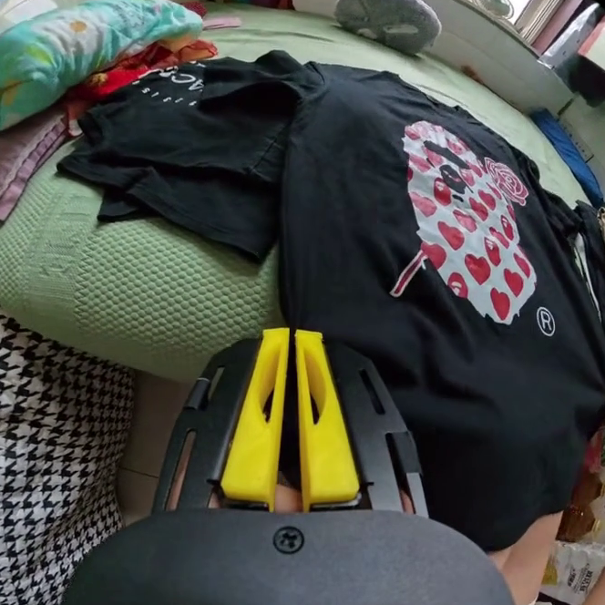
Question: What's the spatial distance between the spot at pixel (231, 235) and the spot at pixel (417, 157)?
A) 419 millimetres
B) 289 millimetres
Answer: B) 289 millimetres

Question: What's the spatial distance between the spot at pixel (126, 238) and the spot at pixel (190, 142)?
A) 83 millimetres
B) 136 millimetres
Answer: B) 136 millimetres

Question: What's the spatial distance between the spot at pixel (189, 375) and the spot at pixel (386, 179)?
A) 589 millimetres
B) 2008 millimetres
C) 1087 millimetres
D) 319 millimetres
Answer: D) 319 millimetres

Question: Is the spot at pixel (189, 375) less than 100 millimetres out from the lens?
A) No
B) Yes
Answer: A) No

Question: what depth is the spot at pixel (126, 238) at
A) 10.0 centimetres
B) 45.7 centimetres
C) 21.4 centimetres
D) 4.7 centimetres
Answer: C) 21.4 centimetres

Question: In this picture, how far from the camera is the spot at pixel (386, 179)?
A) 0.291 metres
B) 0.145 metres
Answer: A) 0.291 metres

